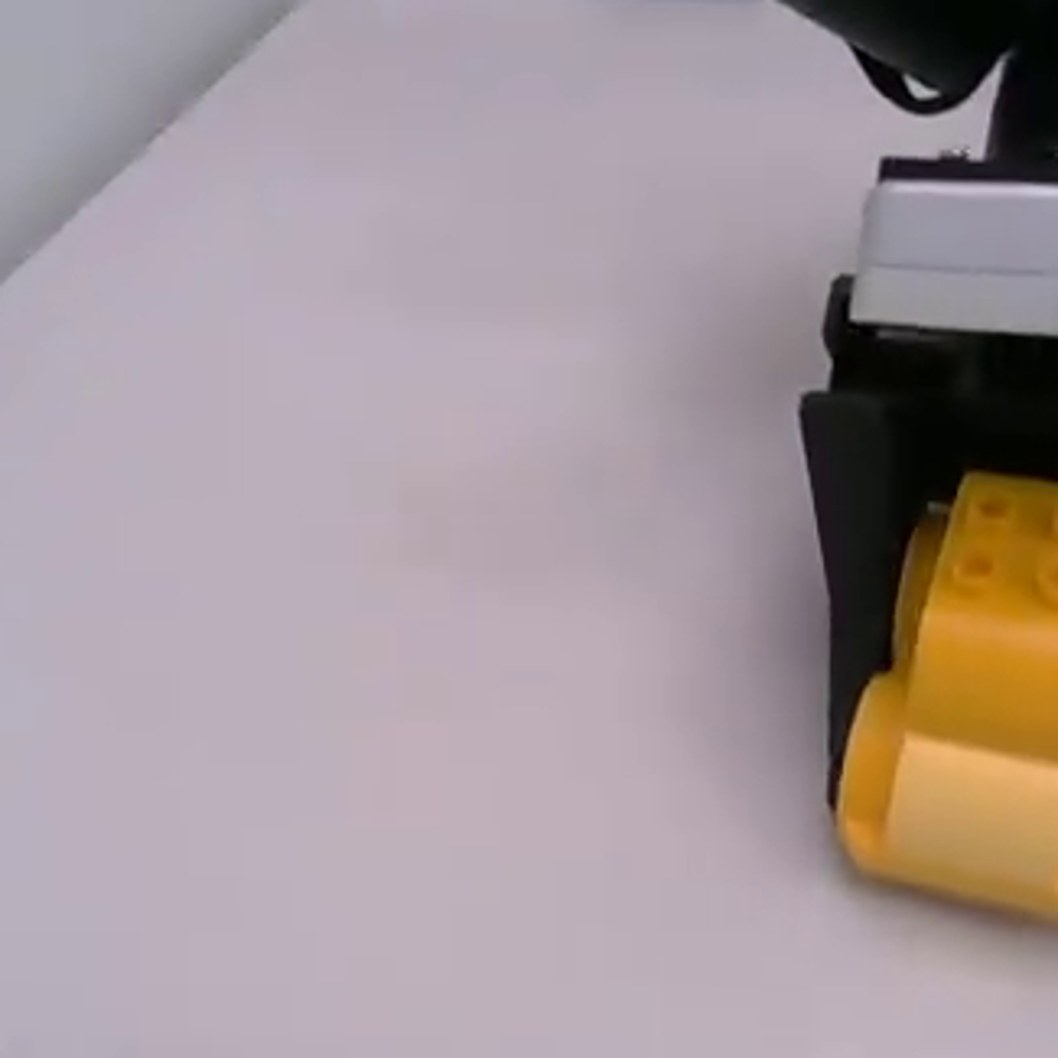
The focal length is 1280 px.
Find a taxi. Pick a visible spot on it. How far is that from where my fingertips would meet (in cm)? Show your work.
Where the fingertips would meet: at (587, 1040), depth ≈ 9.5 cm
Taxi: at (1010, 665), depth ≈ 23.4 cm
Forward = object depth - fingertip depth = 23.4 - 9.5 = 13.9 cm
Right of the fingertips ≈ 7.8 cm
Down from the fingertips ≈ -1.8 cm
Total distance = sqrt(forward^2 + right^2 + down^2) = sqrt(13.9^2 + 7.8^2 + (-1.8)^2) = 16.0 cm
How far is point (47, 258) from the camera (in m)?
0.49
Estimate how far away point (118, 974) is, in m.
0.27
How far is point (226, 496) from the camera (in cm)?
37.9
